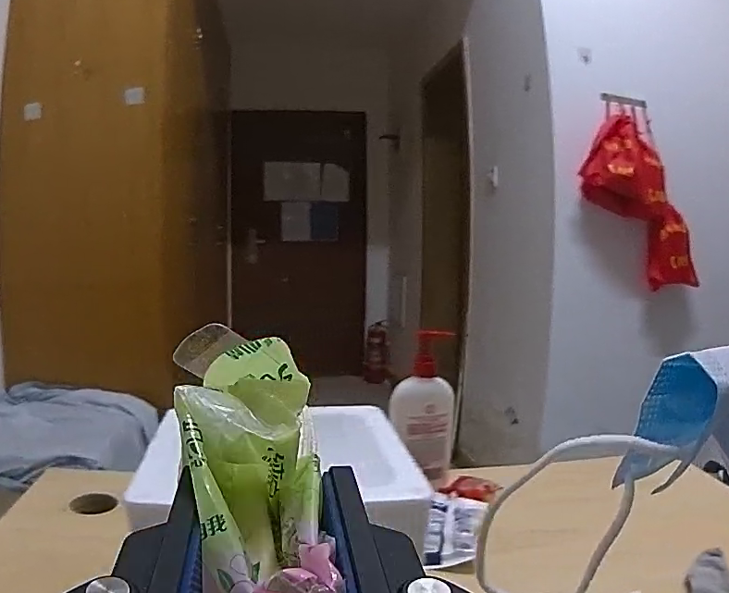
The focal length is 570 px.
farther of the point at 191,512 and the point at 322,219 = The point at 322,219
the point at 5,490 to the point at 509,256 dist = 193 centimeters
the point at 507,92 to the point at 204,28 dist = 156 centimeters
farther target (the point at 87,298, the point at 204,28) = The point at 204,28
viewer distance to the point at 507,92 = 216 centimeters
